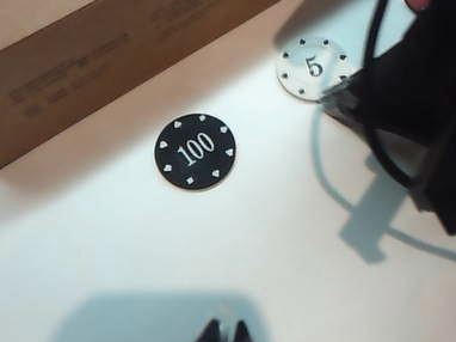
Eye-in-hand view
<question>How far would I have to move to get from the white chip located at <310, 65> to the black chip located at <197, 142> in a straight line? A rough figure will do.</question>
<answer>about 7 cm</answer>
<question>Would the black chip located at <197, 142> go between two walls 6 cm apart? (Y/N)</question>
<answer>Y</answer>
